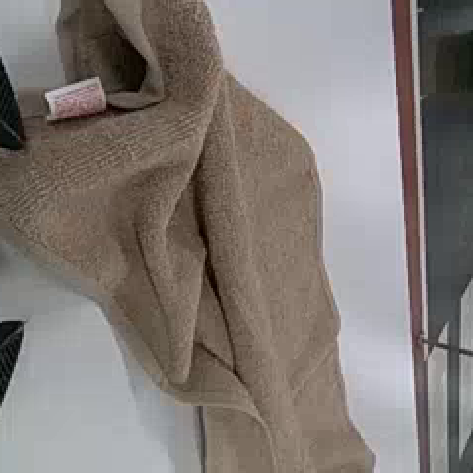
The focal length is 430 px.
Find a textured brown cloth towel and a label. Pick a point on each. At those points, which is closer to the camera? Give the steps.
Textured brown cloth towel: pixel (152, 198), depth ≈ 23.0 cm
Label: pixel (77, 101), depth ≈ 19.9 cm
Compare the depths: 19.9 < 23.0
Closer to the camera: label
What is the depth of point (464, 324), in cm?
418.2
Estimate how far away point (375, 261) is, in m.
0.500
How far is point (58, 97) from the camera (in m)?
0.193
